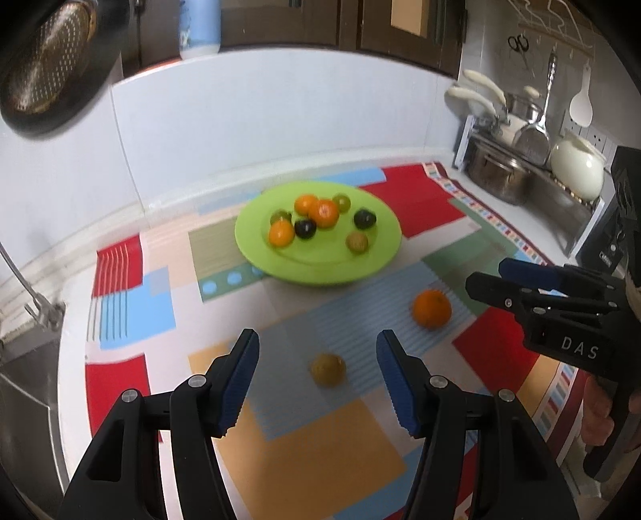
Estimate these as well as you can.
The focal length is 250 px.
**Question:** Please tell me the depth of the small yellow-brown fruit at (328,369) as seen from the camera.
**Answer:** 18.1 centimetres

